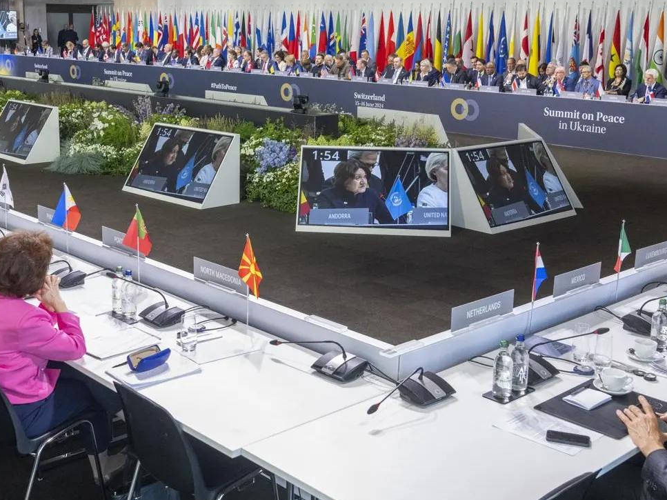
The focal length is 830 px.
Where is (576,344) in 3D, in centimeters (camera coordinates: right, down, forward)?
(106, 41, 371)

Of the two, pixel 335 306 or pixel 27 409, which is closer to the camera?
pixel 27 409

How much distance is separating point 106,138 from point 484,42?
10523mm

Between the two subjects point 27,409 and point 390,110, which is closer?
point 27,409

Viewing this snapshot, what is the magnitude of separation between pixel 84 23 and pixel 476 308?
29854 mm

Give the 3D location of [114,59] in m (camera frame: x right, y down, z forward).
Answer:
(-5.55, -4.82, 20.40)

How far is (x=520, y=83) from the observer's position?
45.3 ft

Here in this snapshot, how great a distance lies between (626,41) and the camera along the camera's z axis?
16443 mm

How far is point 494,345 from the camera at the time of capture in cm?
365

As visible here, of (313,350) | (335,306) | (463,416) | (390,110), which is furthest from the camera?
(390,110)

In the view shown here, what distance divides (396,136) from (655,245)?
14.5ft

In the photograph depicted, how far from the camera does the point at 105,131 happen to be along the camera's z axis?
10.6 m

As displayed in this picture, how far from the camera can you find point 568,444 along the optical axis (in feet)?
9.18

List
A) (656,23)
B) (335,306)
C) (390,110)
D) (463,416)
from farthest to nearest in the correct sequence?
(656,23) → (390,110) → (335,306) → (463,416)

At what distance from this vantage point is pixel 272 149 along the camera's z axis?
898 cm

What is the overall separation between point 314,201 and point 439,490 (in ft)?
18.0

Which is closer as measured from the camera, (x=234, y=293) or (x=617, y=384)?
(x=617, y=384)

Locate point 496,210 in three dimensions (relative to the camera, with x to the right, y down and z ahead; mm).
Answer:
(1548, -388, 7979)

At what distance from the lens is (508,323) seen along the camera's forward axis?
146 inches

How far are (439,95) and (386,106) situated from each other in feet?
3.13

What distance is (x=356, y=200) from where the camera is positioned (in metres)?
7.84

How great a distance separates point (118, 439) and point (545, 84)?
445 inches

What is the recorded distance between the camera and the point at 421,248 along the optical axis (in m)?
7.45
